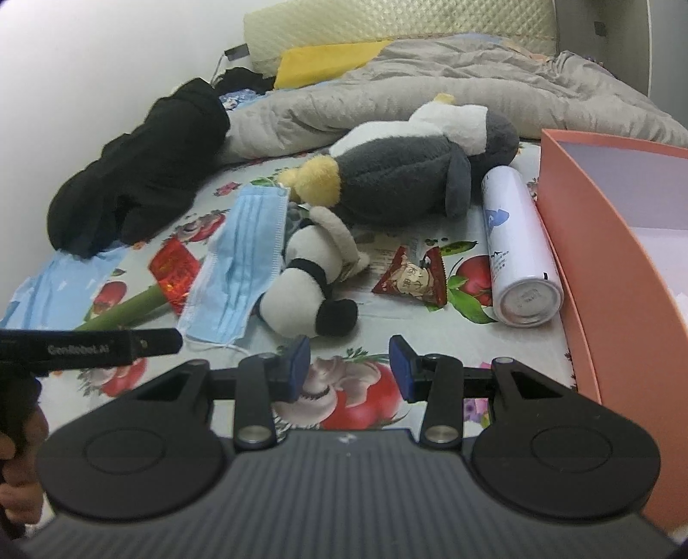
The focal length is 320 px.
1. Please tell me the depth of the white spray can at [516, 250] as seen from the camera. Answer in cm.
Approx. 22.8 cm
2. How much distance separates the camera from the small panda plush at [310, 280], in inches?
Approx. 10.1 in
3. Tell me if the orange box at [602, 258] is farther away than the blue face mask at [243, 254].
Nope
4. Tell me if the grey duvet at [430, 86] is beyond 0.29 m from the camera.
Yep
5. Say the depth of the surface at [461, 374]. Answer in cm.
Approx. 8.3 cm
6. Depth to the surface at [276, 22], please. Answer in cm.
Approx. 141.4 cm
